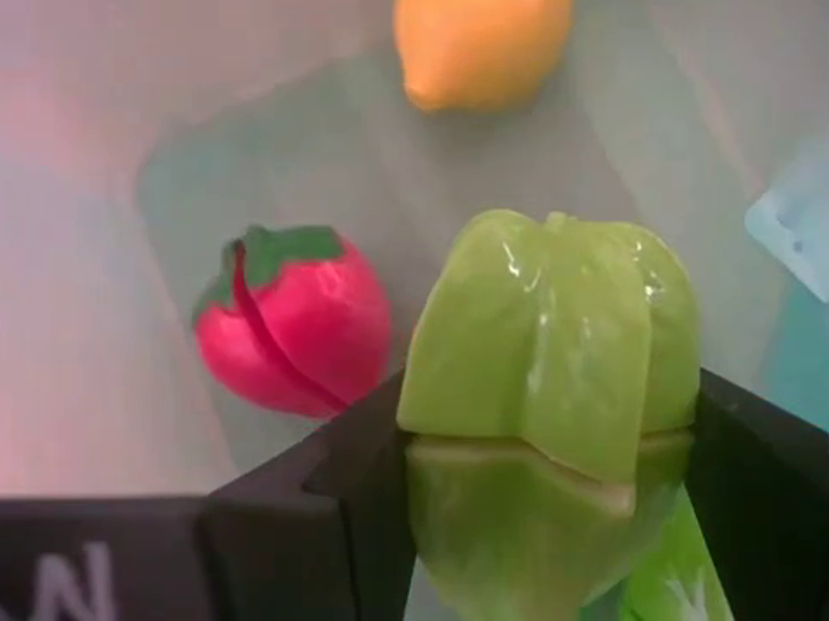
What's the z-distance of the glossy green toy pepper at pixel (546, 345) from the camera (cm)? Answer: 8 cm
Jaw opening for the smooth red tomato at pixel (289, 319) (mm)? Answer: 43 mm
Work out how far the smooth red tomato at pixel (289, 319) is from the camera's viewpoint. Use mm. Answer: 120 mm
